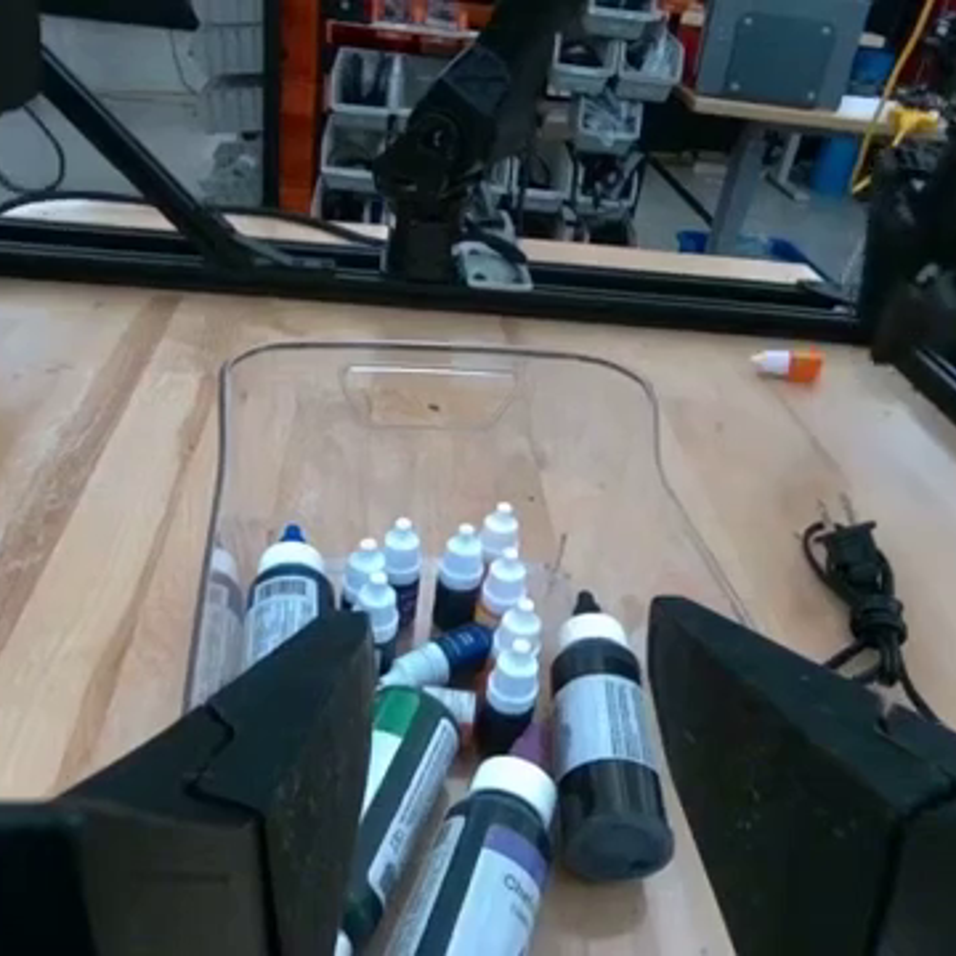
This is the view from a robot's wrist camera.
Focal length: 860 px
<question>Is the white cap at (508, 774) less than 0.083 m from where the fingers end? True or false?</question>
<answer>False</answer>
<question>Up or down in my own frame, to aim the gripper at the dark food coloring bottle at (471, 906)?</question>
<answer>Down</answer>
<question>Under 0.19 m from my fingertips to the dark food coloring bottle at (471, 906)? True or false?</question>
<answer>True</answer>
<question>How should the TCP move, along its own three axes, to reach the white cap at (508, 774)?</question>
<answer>Right by 0.013 m, down by 0.118 m and forward by 0.118 m</answer>
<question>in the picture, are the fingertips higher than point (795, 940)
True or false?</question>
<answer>True</answer>
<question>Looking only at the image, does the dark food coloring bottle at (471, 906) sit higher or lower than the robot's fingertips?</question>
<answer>Lower</answer>
